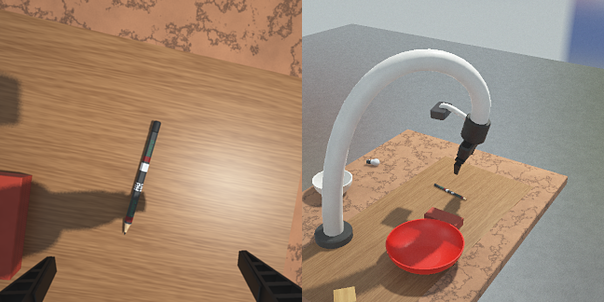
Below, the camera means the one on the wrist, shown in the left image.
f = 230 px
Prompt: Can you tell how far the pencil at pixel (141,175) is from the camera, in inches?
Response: About 9.0 inches

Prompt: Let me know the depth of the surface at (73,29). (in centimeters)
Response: About 23.1 centimeters

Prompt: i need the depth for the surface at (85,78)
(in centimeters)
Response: About 23.2 centimeters

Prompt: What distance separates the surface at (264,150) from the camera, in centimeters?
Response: About 24.6 centimeters

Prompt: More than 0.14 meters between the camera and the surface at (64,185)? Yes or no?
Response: Yes

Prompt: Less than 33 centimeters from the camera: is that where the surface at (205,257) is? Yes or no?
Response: Yes

